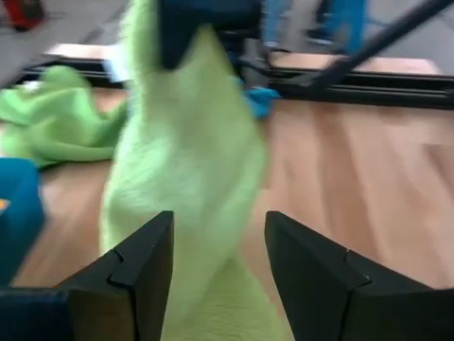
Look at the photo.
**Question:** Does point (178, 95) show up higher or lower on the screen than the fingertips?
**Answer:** higher

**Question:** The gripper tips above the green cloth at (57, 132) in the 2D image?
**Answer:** no

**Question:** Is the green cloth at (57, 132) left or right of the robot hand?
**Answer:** left

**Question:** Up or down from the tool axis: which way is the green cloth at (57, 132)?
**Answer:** down

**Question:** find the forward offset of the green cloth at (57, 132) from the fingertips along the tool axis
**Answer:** approximately 28 cm

